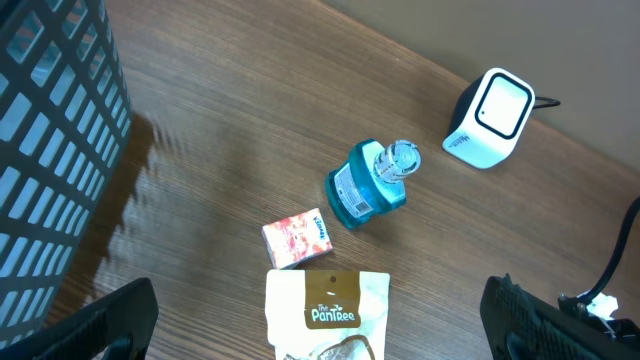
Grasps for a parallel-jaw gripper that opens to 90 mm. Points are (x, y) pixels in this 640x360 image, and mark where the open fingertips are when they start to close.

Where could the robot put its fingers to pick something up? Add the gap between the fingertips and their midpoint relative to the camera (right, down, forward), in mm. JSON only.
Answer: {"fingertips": [[363, 137], [420, 193]], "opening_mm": 76, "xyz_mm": [67, -14, 308]}

